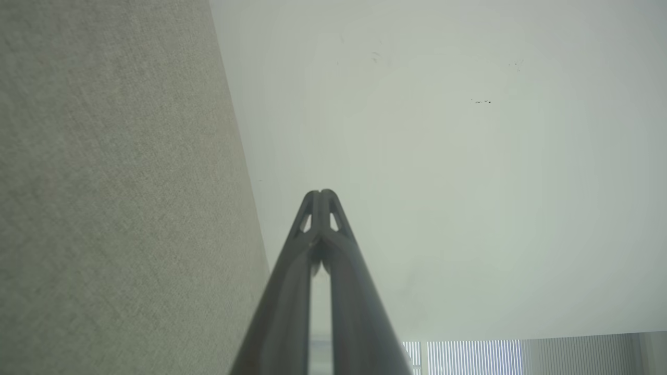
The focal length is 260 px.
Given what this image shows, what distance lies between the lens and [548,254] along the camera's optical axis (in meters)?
0.80

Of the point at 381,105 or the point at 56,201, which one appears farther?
the point at 381,105

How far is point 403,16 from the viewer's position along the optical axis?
0.48m

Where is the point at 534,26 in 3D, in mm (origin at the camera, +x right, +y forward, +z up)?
(406, 486, 305)

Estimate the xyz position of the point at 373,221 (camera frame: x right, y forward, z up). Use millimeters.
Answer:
(128, 775, -127)

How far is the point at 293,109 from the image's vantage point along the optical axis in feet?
1.90

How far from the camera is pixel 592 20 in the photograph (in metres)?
0.47

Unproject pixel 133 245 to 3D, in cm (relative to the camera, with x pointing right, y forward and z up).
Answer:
(-13.7, 17.3, -4.6)

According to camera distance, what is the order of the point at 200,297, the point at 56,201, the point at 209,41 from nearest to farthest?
the point at 56,201 → the point at 200,297 → the point at 209,41

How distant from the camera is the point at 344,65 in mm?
529

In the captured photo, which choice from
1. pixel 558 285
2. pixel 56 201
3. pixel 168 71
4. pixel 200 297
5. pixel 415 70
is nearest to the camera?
pixel 56 201

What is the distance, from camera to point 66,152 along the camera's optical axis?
12.8cm

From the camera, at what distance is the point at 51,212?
0.12 m

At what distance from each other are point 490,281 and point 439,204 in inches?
15.36

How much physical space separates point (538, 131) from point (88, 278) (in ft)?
2.70

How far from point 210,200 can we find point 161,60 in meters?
0.14

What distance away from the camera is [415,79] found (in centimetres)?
54.7

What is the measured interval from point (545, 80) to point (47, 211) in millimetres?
785

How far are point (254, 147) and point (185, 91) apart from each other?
0.40 metres

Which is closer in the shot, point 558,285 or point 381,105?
point 381,105

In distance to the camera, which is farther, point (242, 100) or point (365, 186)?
point (365, 186)

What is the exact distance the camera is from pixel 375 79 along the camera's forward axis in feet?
1.79

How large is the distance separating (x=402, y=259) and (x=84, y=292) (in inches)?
33.92
